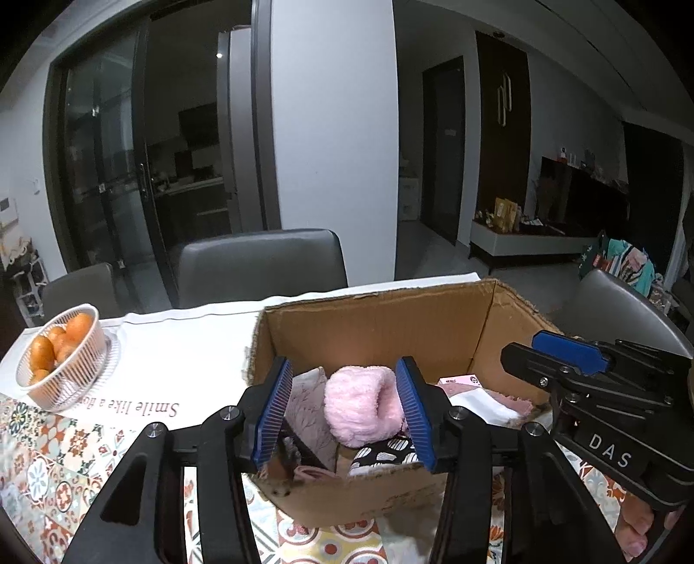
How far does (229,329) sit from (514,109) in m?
2.774

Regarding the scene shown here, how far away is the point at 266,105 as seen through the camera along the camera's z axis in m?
0.928

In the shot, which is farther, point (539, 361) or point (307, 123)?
point (307, 123)

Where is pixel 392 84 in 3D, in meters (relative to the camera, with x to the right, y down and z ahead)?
(0.226, -0.987, 0.948)

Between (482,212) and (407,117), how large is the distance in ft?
5.914

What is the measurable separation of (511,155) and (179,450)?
2781mm

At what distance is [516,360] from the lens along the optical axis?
4.84 inches

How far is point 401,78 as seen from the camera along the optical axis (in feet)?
8.407

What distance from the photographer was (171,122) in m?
2.266

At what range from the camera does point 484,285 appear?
0.778 feet

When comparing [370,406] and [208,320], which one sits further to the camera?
[208,320]

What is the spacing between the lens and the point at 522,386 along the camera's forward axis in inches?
7.95

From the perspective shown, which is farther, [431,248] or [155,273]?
[431,248]

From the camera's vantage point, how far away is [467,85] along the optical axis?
171.1 centimetres

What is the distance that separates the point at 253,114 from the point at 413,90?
2721mm

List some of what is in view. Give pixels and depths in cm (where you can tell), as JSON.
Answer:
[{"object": "tablecloth", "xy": [52, 451]}, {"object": "fluffy pink roll", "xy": [362, 410], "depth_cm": 19.5}, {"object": "white runner", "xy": [174, 347], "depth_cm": 38.0}, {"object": "open cardboard box", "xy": [382, 326], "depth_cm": 23.6}]

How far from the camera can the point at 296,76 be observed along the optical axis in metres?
0.870

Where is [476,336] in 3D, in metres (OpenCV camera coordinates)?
(0.150, 0.047, 0.272)
